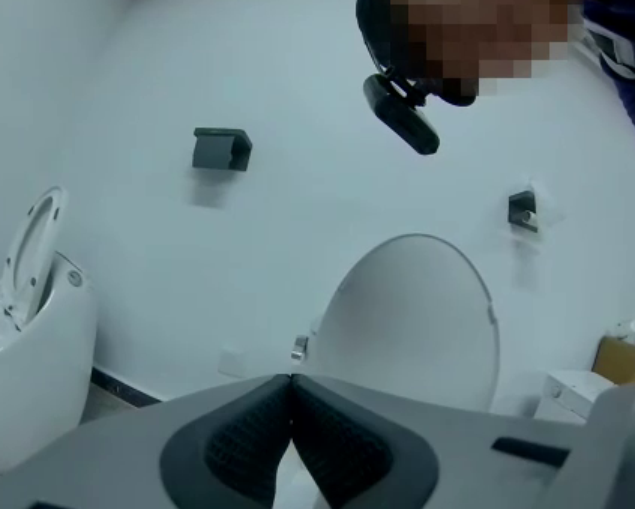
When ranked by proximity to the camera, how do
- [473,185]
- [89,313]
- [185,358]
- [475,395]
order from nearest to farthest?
1. [475,395]
2. [89,313]
3. [185,358]
4. [473,185]

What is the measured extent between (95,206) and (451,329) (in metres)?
1.384

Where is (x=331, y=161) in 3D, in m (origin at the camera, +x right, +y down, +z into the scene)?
(0.052, -0.332, 0.782)

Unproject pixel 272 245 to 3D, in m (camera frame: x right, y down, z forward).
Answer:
(-0.153, -0.032, 0.758)

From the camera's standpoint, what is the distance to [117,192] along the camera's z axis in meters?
0.758

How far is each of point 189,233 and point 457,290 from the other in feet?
2.740

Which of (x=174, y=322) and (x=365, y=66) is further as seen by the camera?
(x=365, y=66)

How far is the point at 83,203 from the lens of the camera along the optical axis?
0.750m

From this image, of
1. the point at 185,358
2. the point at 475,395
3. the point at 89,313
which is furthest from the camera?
the point at 185,358

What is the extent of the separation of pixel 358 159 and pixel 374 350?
64.4 cm

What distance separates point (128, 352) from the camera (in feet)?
2.342

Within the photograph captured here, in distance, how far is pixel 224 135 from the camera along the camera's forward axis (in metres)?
0.666

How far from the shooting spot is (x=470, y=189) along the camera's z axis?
2.601 feet

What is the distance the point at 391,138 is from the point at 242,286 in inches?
30.07

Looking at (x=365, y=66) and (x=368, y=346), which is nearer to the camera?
(x=368, y=346)

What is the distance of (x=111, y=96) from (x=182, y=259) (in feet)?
3.475

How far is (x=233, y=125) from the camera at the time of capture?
783 millimetres

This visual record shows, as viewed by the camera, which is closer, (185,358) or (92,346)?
(92,346)

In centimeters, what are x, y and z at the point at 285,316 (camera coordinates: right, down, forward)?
(-10.5, 20.9, 74.3)

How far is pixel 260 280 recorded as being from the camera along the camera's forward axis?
749 millimetres

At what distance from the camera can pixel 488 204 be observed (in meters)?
0.793

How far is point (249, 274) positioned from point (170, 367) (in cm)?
50.9

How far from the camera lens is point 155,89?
792 mm
